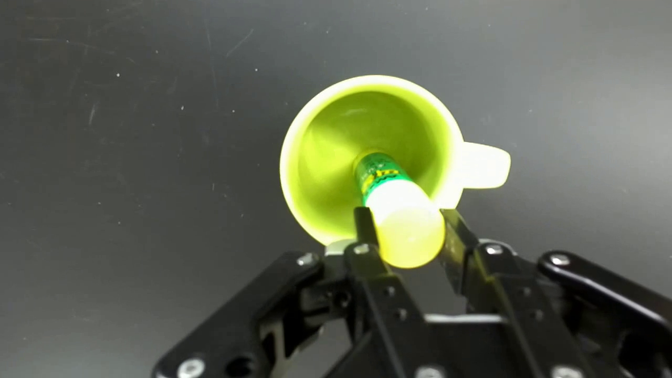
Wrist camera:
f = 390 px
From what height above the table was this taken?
27.2 centimeters
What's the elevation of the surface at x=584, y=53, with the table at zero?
0.0 centimeters
